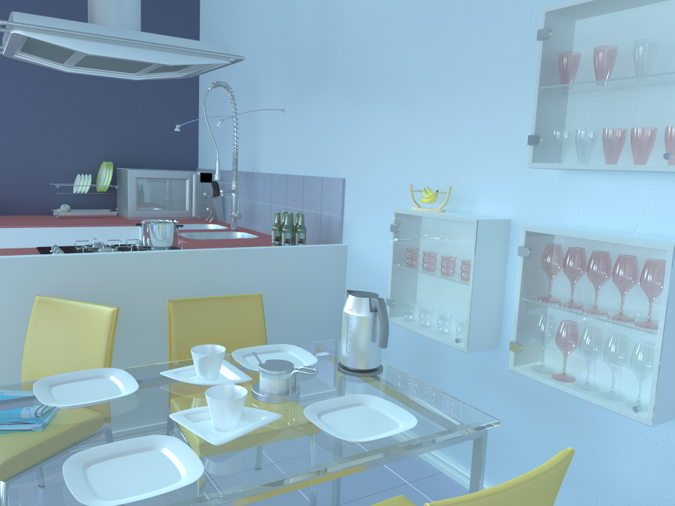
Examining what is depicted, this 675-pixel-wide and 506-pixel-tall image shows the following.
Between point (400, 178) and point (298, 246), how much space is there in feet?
1.93

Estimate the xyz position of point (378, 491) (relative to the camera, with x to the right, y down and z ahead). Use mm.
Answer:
(149, 875, 2146)

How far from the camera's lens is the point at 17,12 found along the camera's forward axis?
201 cm

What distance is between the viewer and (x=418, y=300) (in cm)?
216

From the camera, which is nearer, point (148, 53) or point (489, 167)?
point (489, 167)

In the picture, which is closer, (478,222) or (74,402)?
(74,402)

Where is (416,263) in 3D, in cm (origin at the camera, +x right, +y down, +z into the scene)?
(29, 4, 216)

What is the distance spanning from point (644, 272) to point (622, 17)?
635 mm

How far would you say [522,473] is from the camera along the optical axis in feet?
6.50

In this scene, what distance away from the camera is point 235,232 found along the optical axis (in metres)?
3.63

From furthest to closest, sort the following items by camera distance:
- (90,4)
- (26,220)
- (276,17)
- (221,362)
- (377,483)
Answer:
(26,220), (276,17), (90,4), (377,483), (221,362)

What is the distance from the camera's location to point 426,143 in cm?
233

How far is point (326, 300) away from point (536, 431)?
1.20 meters

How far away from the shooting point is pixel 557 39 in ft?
5.30

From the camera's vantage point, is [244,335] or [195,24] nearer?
[244,335]

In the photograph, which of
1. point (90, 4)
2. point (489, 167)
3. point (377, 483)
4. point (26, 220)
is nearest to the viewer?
point (489, 167)

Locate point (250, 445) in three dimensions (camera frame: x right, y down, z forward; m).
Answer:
(-0.18, 0.40, 1.21)

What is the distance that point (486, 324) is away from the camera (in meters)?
1.99

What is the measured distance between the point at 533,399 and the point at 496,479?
0.37m

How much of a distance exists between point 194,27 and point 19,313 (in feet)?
9.98

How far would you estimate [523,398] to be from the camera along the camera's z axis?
6.45 ft

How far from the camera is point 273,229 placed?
2908 millimetres

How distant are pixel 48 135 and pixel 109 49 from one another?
2193 mm
